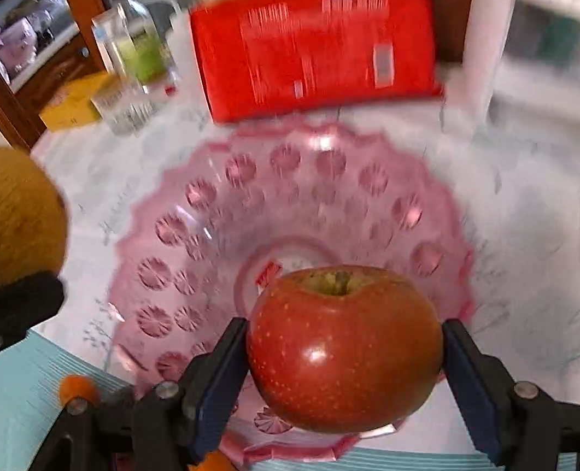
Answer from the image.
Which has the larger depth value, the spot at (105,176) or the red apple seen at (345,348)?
The spot at (105,176).
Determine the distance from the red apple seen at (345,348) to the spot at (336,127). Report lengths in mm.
About 236 mm.
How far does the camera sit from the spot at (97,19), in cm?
About 48.1 cm.
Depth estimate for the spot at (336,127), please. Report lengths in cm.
About 28.1 cm.
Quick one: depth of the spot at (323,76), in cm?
About 34.5 cm.
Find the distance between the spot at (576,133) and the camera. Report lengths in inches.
About 10.7 in.
